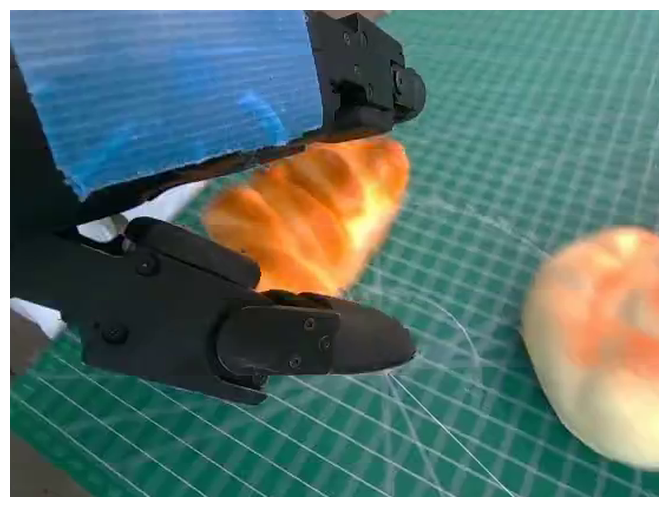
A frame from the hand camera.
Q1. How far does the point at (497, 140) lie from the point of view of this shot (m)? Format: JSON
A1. {"answer_m": 0.254}

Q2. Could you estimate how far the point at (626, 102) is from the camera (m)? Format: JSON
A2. {"answer_m": 0.268}

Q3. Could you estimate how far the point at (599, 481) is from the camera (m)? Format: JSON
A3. {"answer_m": 0.144}

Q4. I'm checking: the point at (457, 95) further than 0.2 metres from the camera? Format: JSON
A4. {"answer": true}

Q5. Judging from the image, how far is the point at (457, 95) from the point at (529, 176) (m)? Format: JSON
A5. {"answer_m": 0.079}

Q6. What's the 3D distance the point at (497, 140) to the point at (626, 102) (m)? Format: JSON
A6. {"answer_m": 0.085}

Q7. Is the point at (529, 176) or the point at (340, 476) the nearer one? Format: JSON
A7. {"answer": "point at (340, 476)"}

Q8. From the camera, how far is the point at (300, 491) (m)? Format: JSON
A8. {"answer_m": 0.148}

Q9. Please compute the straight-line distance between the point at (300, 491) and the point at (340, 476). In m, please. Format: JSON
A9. {"answer_m": 0.014}

